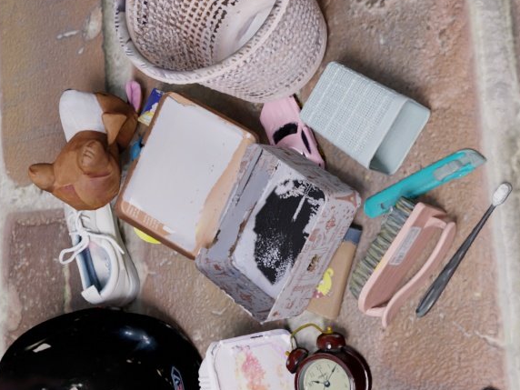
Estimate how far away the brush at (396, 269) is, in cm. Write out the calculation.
Opposite edges: (437, 207), (363, 313)
Actual size across the line of sight ~ 14.6 cm
Size in the image = sqrt((437 - 363)**2 + (313 - 207)**2) = 129 px
Focal length ~ 830 px
Distance = focal length * actual size / size in the image = 830 * 14.6 / 129 = 93.9 cm
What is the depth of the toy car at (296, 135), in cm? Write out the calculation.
Opposite edges: (287, 96), (323, 167)
Actual size across the line of sight ~ 9.9 cm
Size in the image = sqrt((323 - 287)**2 + (167 - 96)**2) = 80 px
Distance = focal length * actual size / size in the image = 830 * 9.9 / 80 = 102.7 cm
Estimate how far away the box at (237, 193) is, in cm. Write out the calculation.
Opposite edges: (135, 162), (328, 266)
Actual size across the line of sight ~ 26.0 cm
Size in the image = sqrt((328 - 135)**2 + (266 - 162)**2) = 219 px
Distance = focal length * actual size / size in the image = 830 * 26.0 / 219 = 98.5 cm
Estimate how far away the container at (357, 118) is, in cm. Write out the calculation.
Opposite edges: (312, 90), (411, 147)
Actual size across the line of sight ~ 13.2 cm
Size in the image = sqrt((411 - 312)**2 + (147 - 90)**2) = 114 px
Distance = focal length * actual size / size in the image = 830 * 13.2 / 114 = 96.1 cm
